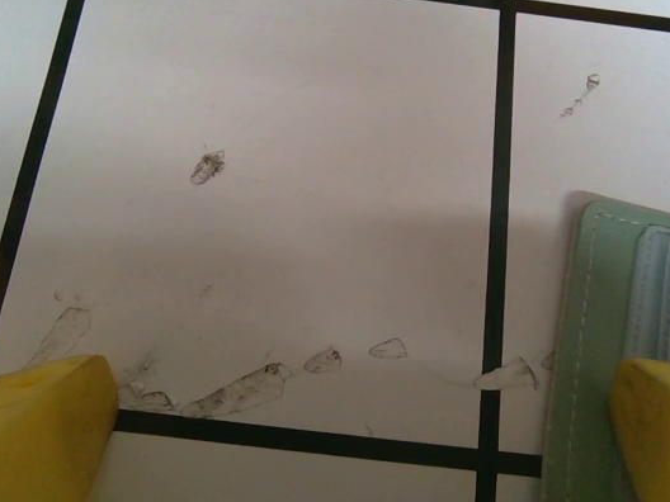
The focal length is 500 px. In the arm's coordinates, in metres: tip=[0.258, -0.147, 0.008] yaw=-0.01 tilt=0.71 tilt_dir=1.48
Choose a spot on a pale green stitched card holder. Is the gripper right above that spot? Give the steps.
Pale green stitched card holder: at (605, 327)
Spot straight below the gripper: (360, 380)
Offset right in the picture ≈ 0.050 m
Offset up in the picture ≈ 0.009 m
Picture right, in the arm's axes = (cos(yaw), sin(yaw)) = (cos(-0.01), sin(-0.01)) = (1.000, -0.010)
Picture up, in the arm's axes = (-sin(yaw), cos(yaw)) = (0.010, 1.000)
Move = offset right × picture right + offset up × picture up = 0.050 × (1.000, -0.010) + 0.009 × (0.010, 1.000) = (0.050, 0.008) m
Goal = tip + move = (0.258, -0.147) + (0.050, 0.008) = (0.308, -0.139) m
Distance to move = √(0.050² + 0.008²) = 0.051 m
Lined up (within 0.02 m)? 0.051 ≥ 0.02, so no
